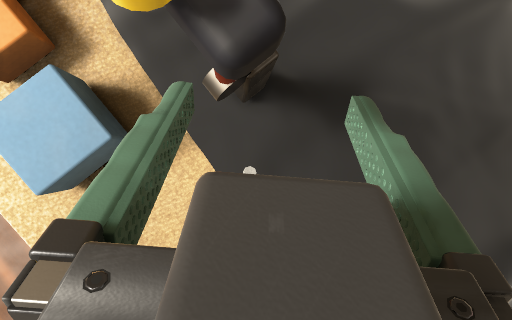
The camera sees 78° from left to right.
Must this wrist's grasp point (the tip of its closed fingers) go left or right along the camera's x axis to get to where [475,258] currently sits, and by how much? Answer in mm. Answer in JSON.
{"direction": "right", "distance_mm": 47}

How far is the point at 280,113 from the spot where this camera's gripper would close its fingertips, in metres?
0.165

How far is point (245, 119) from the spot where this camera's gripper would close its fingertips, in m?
0.162

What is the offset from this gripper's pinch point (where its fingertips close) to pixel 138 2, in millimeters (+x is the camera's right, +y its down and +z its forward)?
(-33, -3, -100)

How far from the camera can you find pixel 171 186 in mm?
328

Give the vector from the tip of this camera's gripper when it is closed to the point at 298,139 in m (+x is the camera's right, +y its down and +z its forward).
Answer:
(0.037, 0.008, 0.169)

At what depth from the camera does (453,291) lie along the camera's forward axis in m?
0.061

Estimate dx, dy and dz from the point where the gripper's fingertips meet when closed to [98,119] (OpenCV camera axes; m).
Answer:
(-0.141, -0.004, 0.100)

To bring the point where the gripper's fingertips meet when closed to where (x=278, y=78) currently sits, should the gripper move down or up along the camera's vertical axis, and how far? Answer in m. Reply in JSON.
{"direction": "up", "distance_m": 0.055}

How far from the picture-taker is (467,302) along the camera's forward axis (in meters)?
0.059

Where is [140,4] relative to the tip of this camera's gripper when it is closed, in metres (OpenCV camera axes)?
(-0.032, -0.003, -0.099)

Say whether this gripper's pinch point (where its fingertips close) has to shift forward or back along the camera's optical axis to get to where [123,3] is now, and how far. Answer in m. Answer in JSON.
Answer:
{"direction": "back", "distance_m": 0.099}

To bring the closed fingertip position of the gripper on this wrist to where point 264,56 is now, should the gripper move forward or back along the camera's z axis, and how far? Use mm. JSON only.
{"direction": "back", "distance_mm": 81}

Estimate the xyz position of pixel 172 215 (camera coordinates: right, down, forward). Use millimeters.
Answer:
(-87, 58, 328)

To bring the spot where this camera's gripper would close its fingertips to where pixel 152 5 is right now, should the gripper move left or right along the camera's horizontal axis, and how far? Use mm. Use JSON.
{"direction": "left", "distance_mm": 30}

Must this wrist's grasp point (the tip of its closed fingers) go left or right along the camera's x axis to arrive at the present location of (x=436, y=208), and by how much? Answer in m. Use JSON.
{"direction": "right", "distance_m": 0.046}

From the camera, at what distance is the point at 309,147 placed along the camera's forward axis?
1.108ft
